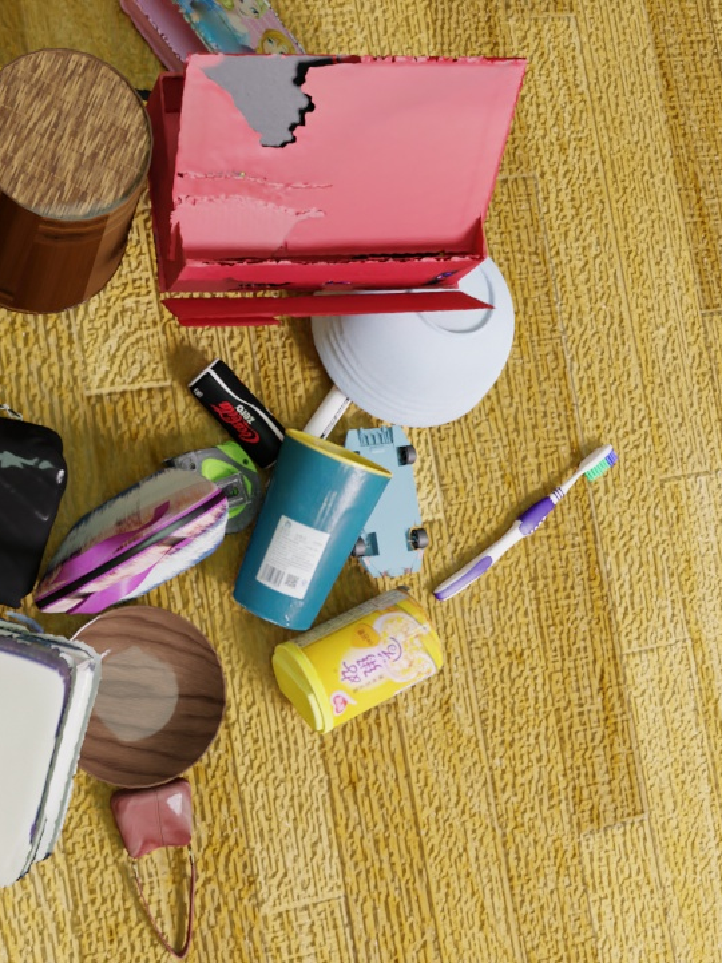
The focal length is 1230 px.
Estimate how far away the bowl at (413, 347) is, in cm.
86.4
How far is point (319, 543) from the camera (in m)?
0.792
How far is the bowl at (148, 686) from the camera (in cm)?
82.3
